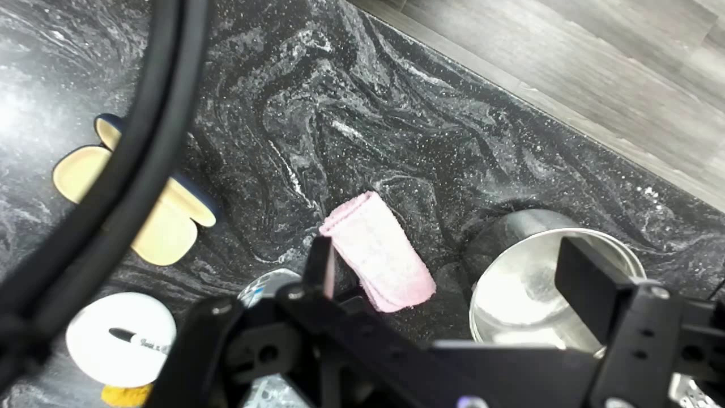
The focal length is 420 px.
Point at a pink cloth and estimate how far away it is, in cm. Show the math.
Position in the image: (371, 242)
Endpoints: (343, 204), (415, 304)
Apparent size = sqrt((415 - 343)^2 + (304 - 204)^2) = 123 px
Physical size: about 14.9 cm
Depth = focal length * physical size / apparent size = 420 * 14.9 / 123 = 50.9 cm
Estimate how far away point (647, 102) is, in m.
1.474
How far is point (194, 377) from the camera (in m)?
0.084
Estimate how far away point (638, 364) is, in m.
0.081
